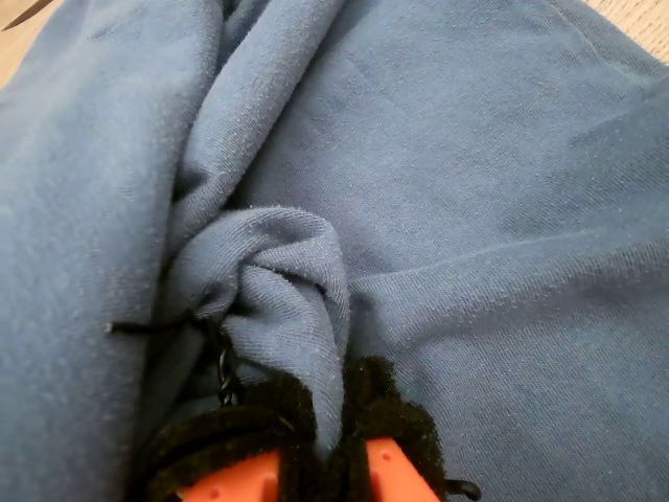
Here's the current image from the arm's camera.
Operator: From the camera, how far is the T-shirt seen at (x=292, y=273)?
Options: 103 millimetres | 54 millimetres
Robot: 103 millimetres
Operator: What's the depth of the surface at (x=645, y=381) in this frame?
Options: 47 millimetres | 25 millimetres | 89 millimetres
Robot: 89 millimetres
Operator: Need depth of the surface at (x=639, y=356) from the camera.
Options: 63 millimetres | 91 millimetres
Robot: 91 millimetres
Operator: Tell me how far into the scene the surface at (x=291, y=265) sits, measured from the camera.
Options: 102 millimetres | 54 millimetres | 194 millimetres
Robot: 102 millimetres
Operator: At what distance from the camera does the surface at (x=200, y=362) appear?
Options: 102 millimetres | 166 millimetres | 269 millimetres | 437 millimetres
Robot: 102 millimetres
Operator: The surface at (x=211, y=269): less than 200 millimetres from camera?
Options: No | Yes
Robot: Yes
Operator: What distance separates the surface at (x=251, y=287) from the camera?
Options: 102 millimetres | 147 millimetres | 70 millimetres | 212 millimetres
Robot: 102 millimetres
